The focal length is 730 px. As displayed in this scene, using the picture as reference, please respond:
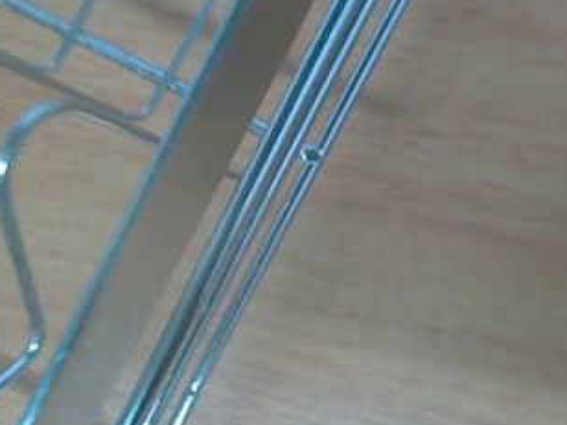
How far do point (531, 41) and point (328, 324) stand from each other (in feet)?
0.28

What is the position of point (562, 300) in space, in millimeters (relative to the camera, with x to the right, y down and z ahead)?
(65, 20, 164)

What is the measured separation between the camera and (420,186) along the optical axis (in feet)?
0.58

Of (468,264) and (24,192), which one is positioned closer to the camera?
(468,264)

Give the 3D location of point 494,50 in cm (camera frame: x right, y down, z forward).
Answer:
(5.1, -3.9, 17.6)

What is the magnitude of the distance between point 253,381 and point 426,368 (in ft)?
0.15

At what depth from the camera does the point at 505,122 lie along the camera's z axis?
17.3cm

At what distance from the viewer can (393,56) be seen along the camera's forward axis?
183mm

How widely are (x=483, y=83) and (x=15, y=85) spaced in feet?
0.44

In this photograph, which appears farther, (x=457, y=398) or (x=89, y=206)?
(x=89, y=206)

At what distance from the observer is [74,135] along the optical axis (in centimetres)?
21.1

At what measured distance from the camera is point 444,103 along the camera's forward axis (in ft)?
0.58

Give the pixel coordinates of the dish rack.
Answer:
[161, 234]

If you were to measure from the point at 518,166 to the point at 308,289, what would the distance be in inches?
2.35

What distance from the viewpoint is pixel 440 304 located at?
0.566ft

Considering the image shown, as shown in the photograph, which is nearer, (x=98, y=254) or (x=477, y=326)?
(x=477, y=326)

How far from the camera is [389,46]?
0.604 feet

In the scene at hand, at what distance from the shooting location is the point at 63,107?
0.21 metres
